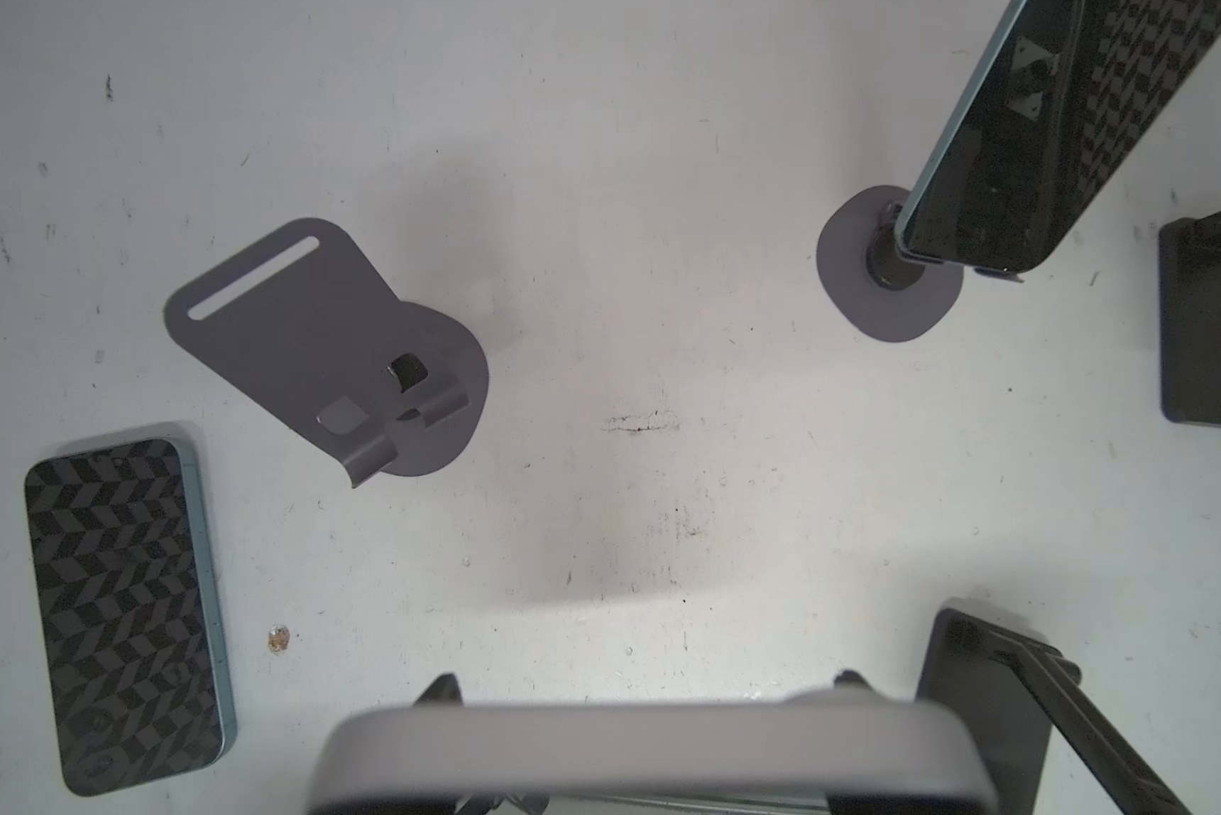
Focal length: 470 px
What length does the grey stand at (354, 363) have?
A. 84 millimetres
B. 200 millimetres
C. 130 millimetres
C

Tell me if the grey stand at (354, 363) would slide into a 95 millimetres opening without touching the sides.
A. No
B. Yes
B

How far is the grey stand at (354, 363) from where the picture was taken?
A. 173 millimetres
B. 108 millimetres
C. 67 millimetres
A

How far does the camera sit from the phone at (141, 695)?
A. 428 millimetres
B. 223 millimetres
B

